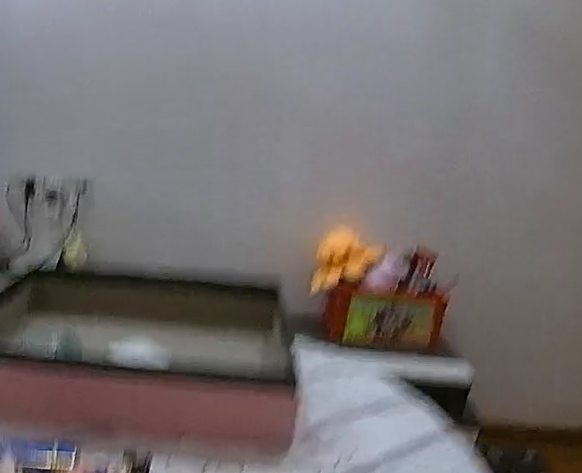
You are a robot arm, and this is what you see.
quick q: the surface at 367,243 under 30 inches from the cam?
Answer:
no
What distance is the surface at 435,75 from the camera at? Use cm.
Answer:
148.8 centimeters
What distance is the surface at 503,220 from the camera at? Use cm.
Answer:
157.3 centimeters
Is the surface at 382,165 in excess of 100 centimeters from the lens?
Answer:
yes
